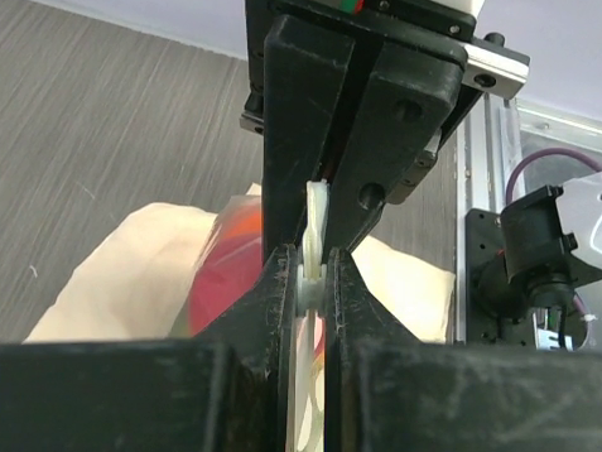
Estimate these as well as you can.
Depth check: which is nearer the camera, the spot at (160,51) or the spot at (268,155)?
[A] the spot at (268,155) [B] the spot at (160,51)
A
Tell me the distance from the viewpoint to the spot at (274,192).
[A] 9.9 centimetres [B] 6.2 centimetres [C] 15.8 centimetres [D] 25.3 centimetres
C
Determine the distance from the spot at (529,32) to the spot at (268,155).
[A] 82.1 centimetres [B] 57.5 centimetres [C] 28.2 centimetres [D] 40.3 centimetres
B
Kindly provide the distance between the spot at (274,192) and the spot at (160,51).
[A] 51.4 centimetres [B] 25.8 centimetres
A
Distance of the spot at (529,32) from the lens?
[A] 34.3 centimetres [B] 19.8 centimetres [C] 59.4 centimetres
C
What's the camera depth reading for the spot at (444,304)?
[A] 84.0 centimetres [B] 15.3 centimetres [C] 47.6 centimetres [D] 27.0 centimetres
C
